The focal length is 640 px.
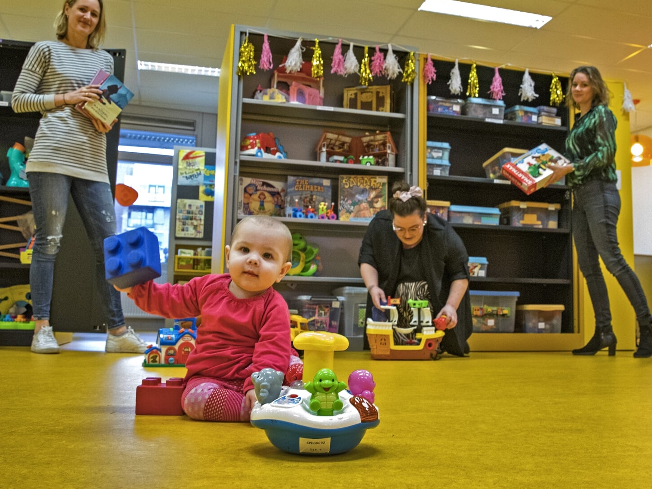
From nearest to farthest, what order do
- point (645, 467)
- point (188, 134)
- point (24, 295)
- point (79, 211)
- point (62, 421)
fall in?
point (645, 467), point (62, 421), point (79, 211), point (24, 295), point (188, 134)

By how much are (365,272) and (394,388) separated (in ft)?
4.68

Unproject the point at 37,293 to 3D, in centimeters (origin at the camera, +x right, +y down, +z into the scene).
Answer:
(-134, 23, 302)

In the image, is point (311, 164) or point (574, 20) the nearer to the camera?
point (311, 164)

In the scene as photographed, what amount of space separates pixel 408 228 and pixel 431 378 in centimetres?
112

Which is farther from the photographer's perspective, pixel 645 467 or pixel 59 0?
pixel 59 0

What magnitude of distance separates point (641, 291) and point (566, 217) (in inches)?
44.3

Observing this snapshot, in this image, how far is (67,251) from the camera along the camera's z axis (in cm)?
375

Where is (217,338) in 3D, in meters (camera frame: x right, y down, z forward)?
(-0.24, 0.21, 1.42)

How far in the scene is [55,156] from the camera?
2972 mm

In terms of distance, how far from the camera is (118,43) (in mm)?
6546

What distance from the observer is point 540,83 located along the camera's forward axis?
14.9ft

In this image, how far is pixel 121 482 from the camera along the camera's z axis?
0.79m

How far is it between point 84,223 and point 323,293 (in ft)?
5.44

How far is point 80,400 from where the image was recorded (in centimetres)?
154

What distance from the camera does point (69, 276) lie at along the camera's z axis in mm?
3733

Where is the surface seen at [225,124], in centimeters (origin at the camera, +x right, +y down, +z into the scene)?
(-64, -76, 403)

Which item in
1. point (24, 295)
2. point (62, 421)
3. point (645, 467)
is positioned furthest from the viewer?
point (24, 295)

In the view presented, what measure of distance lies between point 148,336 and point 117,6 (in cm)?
295

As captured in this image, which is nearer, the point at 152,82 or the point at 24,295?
the point at 24,295

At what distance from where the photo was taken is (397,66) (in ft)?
13.4

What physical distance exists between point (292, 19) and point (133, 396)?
4885 mm

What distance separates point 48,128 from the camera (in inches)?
118
